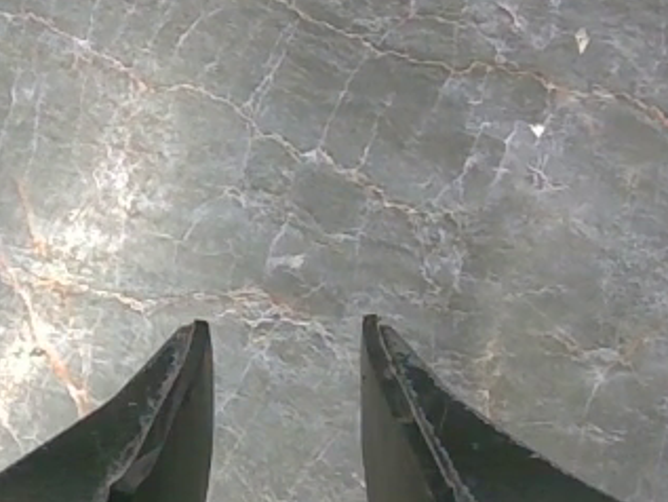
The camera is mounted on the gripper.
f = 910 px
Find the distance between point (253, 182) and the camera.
0.231 m

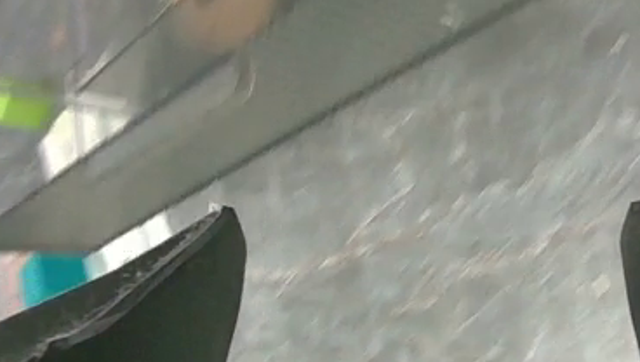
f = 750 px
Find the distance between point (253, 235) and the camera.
0.335 m

